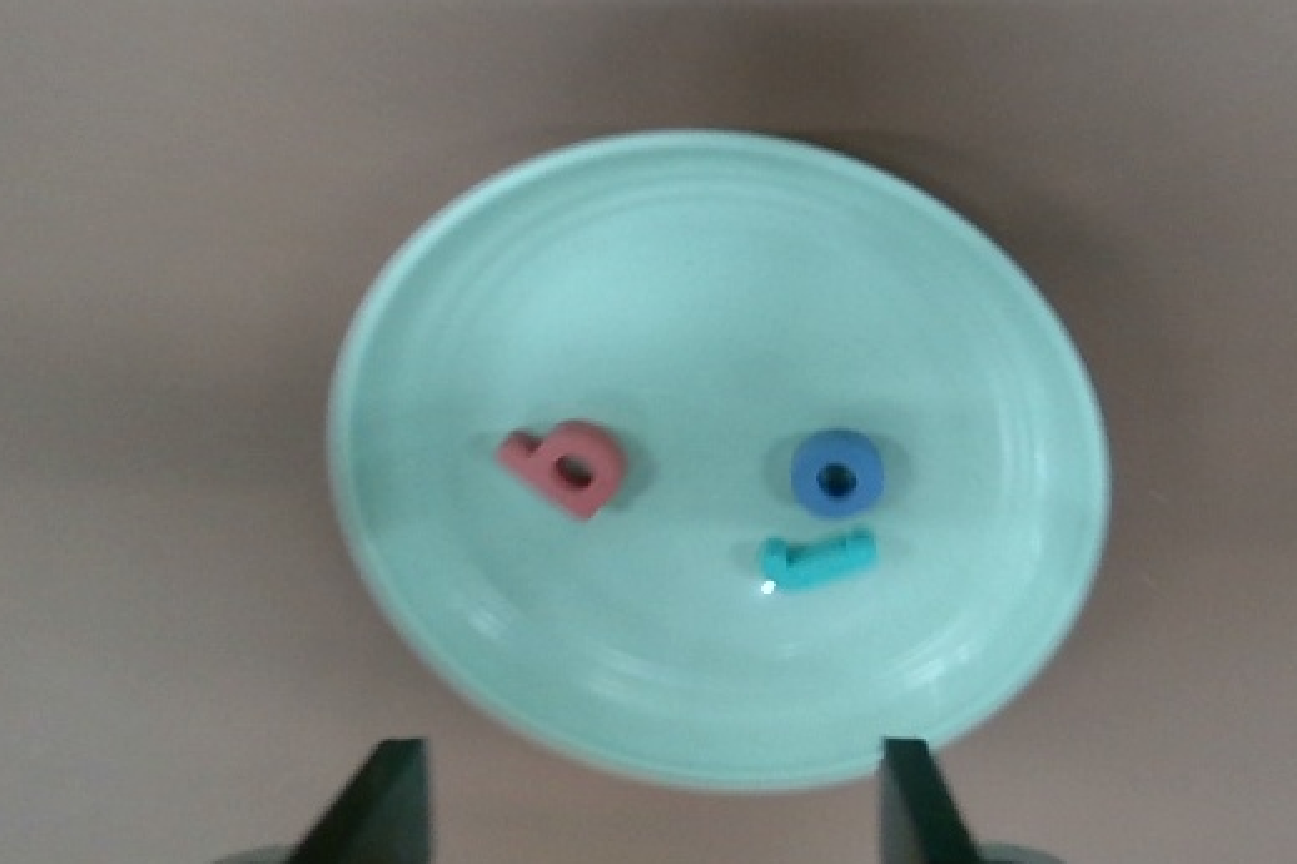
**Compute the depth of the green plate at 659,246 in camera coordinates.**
24.2 centimetres.

